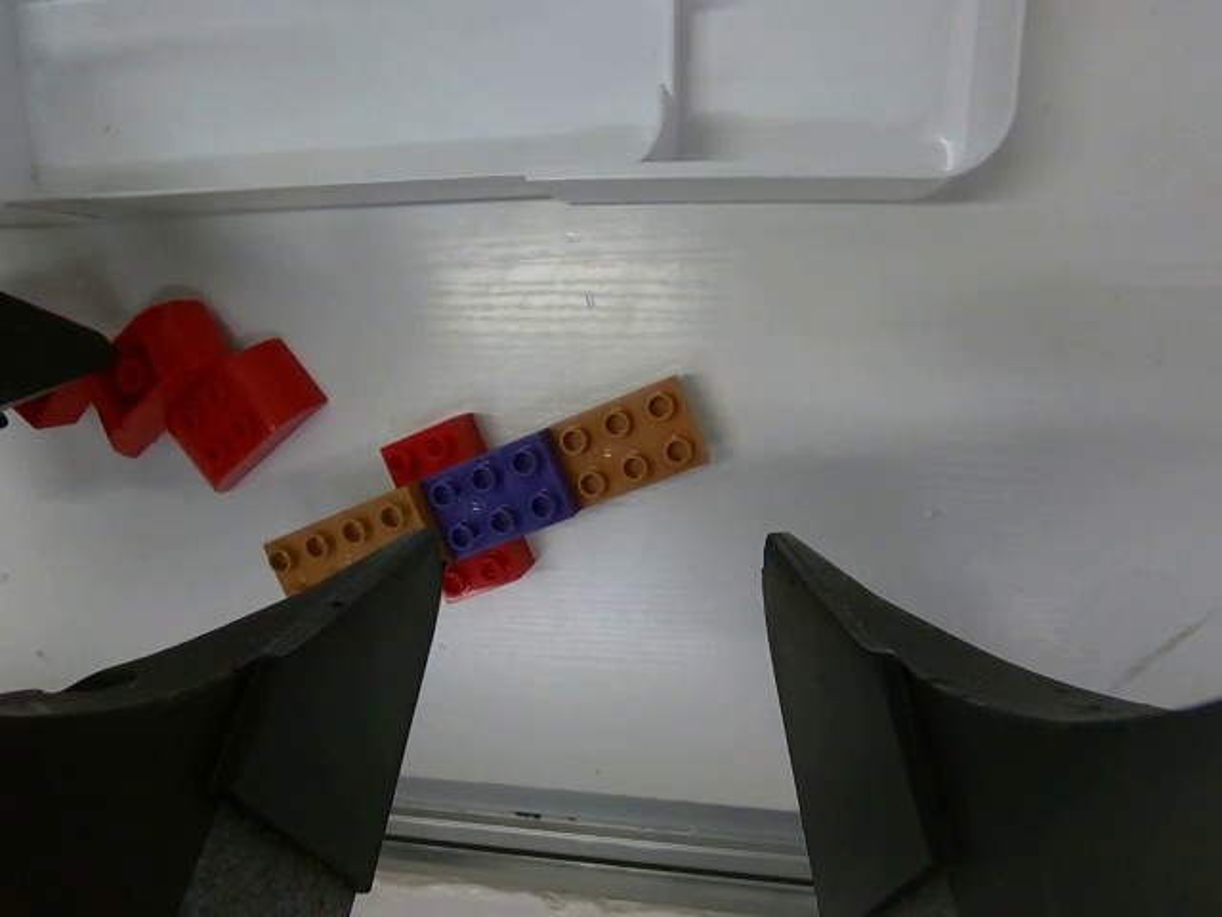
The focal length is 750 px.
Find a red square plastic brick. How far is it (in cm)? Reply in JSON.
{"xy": [260, 392], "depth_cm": 28.1}
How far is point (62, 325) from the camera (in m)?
0.266
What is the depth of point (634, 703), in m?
0.292
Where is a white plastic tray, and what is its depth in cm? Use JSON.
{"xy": [138, 104], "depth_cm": 28.4}
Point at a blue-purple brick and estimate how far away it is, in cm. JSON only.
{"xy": [510, 491], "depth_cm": 25.6}
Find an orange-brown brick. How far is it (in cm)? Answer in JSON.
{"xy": [638, 440], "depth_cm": 25.4}
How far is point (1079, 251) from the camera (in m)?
0.234
